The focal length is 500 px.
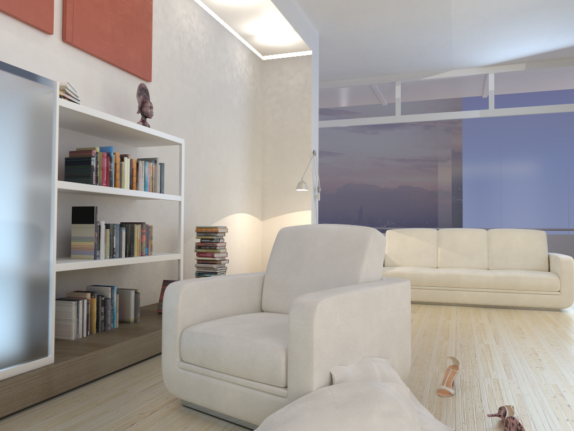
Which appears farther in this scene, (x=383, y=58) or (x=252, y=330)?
(x=383, y=58)

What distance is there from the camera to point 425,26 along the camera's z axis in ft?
22.1

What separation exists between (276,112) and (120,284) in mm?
3647

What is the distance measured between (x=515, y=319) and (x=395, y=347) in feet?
9.39

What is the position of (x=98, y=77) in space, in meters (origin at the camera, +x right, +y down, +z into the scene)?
(-1.42, -1.04, 3.75)

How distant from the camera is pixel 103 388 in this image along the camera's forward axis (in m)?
2.57

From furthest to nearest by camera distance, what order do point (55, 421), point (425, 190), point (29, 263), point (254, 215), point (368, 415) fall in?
point (425, 190) > point (254, 215) > point (29, 263) > point (55, 421) > point (368, 415)

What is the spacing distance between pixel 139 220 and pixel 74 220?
3.41ft

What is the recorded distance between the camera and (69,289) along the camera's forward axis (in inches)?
137

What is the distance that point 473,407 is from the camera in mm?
2329

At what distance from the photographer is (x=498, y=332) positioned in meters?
4.06

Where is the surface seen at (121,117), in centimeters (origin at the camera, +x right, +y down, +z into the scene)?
(-134, -79, 401)

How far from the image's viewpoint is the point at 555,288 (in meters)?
5.14

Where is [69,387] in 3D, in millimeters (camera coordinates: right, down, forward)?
(-1099, 867, 2509)

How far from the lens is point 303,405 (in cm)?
176

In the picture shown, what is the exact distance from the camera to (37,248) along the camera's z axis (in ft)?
7.74

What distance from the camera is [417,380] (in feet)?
9.03

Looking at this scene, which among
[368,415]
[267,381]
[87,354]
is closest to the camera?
[368,415]

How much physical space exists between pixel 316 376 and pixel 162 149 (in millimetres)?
3223

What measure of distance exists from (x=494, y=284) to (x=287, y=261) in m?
3.48

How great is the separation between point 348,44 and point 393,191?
769 cm

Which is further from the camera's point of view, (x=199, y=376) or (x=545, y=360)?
(x=545, y=360)

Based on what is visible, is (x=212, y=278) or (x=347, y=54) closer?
(x=212, y=278)
